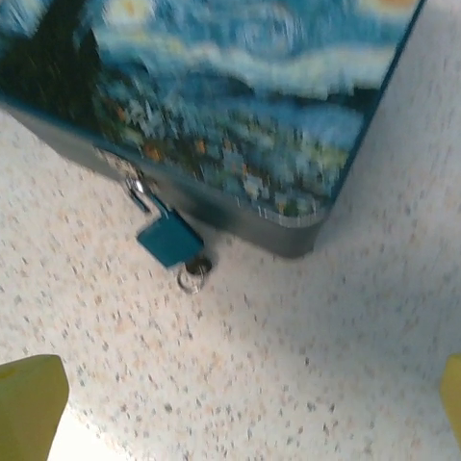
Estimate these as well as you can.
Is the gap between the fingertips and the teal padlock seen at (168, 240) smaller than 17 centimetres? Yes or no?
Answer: Yes
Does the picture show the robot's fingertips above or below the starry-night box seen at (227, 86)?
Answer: Below
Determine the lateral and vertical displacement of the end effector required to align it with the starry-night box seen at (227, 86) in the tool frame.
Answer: Left by 1 centimetre, up by 6 centimetres
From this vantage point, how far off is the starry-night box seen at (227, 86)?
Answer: 15 centimetres
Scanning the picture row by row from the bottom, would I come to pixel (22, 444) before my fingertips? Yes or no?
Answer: Yes
